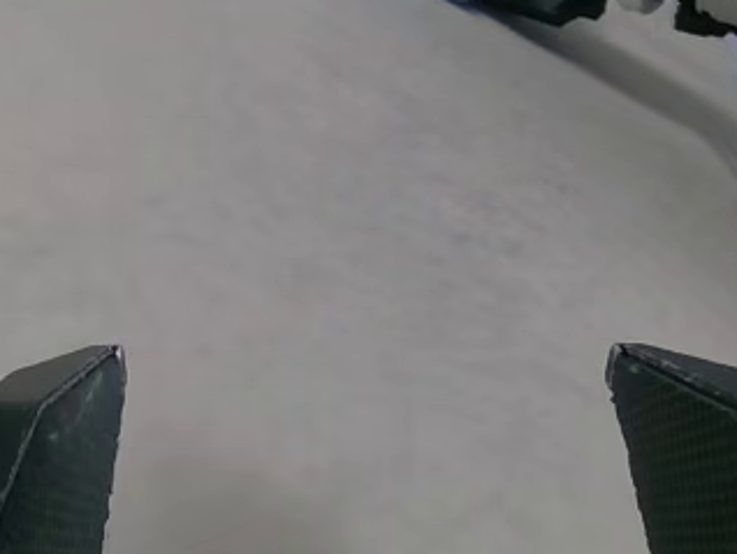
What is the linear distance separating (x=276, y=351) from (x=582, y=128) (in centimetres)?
24.7

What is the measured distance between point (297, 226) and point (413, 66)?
6.28 inches

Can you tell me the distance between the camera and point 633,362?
0.333ft

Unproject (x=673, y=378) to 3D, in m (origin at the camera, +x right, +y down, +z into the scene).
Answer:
(0.030, 0.010, 0.092)

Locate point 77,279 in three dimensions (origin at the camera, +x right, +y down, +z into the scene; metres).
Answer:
(-0.065, 0.000, 0.199)

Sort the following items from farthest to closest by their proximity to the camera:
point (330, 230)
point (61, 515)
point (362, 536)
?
point (330, 230) → point (362, 536) → point (61, 515)

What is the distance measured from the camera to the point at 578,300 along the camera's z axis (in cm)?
29.6

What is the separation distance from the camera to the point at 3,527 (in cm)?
6.4

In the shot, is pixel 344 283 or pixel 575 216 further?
pixel 575 216

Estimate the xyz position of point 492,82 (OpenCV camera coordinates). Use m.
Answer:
(0.054, -0.086, 0.415)

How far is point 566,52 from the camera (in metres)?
0.489

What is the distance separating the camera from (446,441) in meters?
0.217

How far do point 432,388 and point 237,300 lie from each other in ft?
0.176

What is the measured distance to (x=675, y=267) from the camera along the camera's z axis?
343 millimetres

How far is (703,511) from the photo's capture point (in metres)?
0.084

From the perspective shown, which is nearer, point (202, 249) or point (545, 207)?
point (202, 249)

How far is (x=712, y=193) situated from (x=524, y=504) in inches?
9.84

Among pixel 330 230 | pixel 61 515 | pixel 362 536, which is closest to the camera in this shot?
pixel 61 515

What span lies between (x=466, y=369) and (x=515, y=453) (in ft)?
0.091

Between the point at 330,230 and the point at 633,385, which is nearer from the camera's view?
the point at 633,385

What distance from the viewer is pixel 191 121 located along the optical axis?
0.908ft

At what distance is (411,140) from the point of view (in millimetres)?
335

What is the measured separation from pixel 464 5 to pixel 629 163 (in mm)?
138
